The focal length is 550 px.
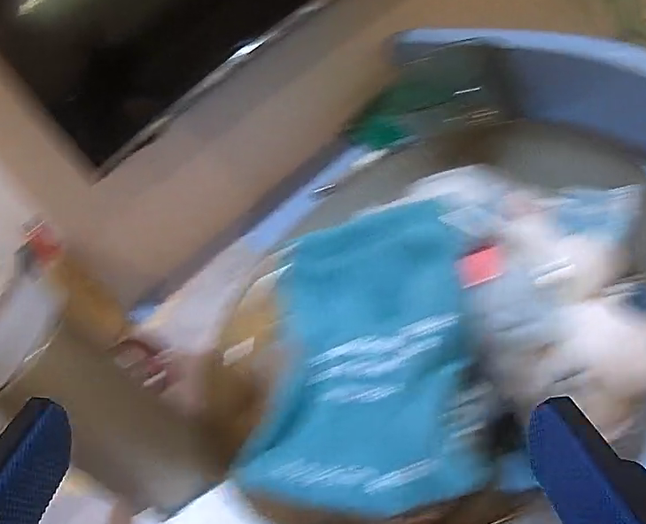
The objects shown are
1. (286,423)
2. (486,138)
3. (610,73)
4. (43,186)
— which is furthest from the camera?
(43,186)

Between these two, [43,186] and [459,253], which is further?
[43,186]

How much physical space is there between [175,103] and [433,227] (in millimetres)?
323

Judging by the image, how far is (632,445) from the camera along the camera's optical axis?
0.219m

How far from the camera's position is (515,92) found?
0.408m

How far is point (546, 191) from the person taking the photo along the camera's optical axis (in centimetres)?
35.5

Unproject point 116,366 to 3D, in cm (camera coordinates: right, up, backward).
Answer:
(-10.0, -5.2, -24.9)

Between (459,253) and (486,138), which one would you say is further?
(486,138)

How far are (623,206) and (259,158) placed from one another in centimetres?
44.5

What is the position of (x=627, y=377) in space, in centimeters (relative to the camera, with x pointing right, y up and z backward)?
(10.6, -4.0, -16.5)

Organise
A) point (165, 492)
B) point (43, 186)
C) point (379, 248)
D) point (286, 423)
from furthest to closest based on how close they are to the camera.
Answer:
point (43, 186), point (165, 492), point (379, 248), point (286, 423)

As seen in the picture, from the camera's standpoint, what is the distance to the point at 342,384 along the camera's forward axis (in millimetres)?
216

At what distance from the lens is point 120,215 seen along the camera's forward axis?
580mm

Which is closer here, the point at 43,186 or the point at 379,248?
the point at 379,248

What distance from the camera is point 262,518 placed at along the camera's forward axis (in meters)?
0.234

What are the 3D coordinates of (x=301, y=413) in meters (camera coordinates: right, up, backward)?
(-0.008, -0.062, -0.215)

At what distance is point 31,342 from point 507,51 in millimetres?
391

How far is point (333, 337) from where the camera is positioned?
0.230 metres

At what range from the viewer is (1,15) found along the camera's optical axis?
375mm

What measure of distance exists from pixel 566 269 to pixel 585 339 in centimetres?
2.7

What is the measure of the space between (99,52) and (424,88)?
0.285 m

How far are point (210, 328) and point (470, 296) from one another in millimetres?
311

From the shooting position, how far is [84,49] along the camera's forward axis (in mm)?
414
